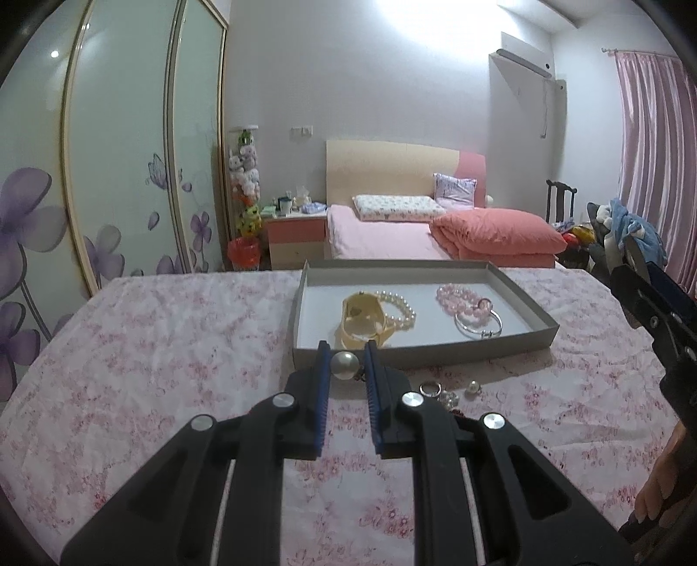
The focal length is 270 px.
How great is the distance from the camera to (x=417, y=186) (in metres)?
2.145

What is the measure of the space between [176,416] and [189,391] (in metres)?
0.032

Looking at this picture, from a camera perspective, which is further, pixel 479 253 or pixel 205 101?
pixel 205 101

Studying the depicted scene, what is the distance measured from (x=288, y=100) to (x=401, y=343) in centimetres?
221.3

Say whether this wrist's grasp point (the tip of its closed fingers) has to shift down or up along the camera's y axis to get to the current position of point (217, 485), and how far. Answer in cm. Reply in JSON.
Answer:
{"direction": "down", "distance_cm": 1.8}

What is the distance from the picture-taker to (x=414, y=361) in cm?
25.4

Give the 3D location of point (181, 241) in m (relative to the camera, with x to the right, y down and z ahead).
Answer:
(-0.987, -0.252, 1.348)

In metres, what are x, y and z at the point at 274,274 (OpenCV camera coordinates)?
(-0.127, -0.017, 0.451)

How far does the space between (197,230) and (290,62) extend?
156.3 cm

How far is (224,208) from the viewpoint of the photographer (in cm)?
204.4

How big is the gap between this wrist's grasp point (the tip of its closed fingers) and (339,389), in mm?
127

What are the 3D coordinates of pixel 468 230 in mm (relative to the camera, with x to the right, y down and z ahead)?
(567, -249, 1149)

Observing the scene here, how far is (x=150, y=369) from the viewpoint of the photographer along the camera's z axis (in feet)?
0.762

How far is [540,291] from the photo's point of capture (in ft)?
1.352

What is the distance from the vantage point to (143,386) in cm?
20.9

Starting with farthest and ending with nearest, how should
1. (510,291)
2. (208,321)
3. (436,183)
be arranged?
1. (436,183)
2. (510,291)
3. (208,321)

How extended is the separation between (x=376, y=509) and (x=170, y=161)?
64.32 inches

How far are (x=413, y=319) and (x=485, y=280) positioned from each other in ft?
0.661

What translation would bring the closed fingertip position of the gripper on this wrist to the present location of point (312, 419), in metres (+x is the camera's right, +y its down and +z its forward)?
(-0.010, 0.006, -0.059)

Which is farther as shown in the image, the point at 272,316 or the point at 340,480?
the point at 272,316

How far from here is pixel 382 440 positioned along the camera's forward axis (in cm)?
6.3

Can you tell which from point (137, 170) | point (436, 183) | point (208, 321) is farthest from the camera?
point (436, 183)

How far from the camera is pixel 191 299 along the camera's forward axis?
0.369 meters

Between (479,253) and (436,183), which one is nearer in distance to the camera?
(479,253)

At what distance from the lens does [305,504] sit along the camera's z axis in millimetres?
137

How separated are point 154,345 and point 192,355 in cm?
6.8

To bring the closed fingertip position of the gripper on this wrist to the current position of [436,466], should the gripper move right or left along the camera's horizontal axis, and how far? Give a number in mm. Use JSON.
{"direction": "right", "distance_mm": 21}
